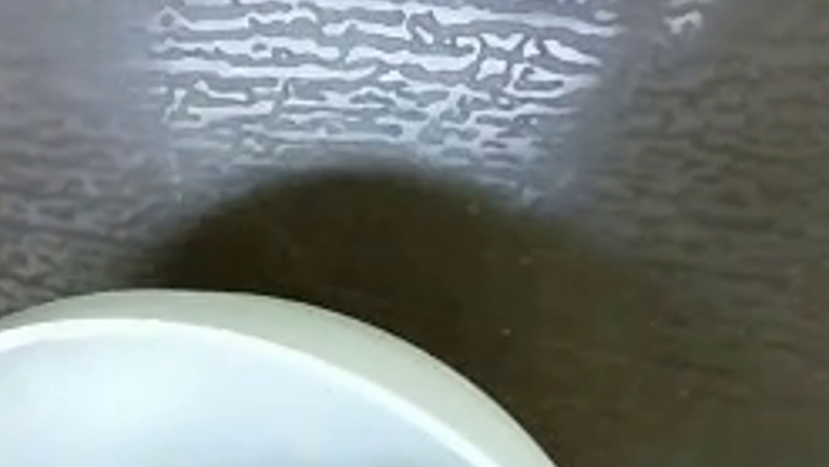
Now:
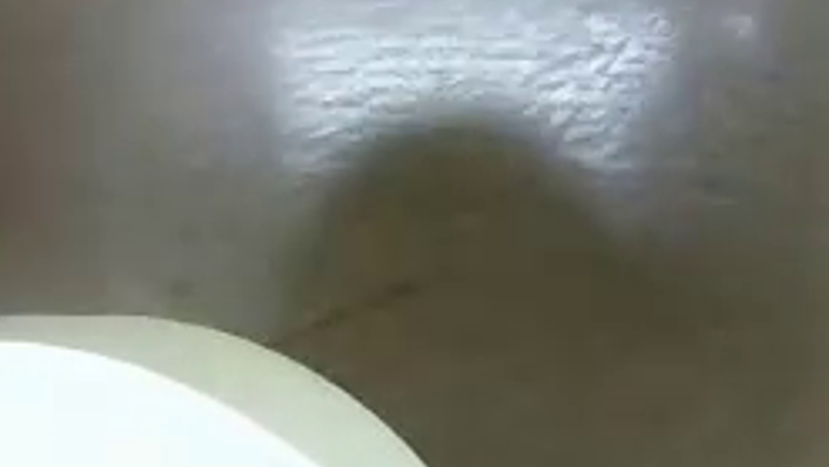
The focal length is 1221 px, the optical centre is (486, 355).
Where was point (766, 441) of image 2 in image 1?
out of view
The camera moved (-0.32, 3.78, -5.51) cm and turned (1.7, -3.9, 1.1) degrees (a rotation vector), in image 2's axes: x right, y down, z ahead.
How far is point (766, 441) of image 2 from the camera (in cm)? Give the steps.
In image 1: out of view, so can't triangulate
Estimated depth: about 24.2 cm
